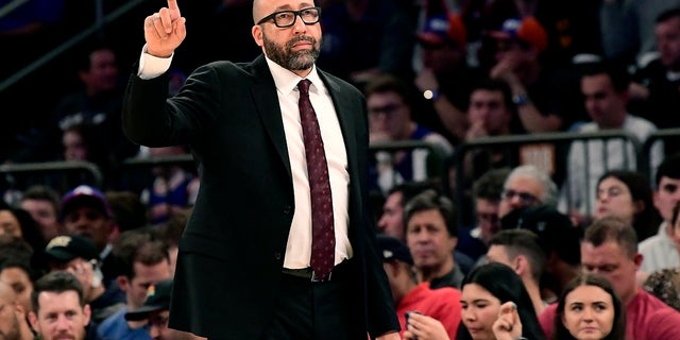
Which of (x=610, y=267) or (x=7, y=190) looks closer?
(x=610, y=267)

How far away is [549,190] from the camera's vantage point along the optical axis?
19.5 metres

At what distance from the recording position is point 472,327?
50.9ft

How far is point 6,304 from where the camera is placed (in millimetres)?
17172

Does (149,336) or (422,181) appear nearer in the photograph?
(149,336)

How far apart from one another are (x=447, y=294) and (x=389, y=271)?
1.40 ft

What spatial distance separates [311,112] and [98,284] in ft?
24.7

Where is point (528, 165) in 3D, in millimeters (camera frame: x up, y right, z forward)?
(28, 1124, 20359)

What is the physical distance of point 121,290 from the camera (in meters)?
19.5

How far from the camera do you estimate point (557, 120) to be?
22.3 meters

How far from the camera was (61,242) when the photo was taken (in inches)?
750

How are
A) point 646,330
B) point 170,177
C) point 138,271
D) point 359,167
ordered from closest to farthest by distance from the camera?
1. point 359,167
2. point 646,330
3. point 138,271
4. point 170,177

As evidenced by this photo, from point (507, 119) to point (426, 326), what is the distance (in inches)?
334

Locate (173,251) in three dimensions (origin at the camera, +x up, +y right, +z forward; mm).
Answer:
(-461, -944, 19391)

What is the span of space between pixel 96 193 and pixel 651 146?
12.6ft

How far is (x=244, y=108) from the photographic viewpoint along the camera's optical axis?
37.8 ft

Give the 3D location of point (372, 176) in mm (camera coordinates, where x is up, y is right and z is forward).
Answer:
(-45, 209, 22016)

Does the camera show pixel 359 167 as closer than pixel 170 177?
Yes

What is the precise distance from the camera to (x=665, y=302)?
54.4 feet

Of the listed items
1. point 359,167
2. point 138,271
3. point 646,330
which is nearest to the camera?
point 359,167

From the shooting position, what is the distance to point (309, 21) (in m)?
11.5

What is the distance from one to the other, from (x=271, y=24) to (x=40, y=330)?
587 cm

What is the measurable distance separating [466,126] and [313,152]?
11.6 metres
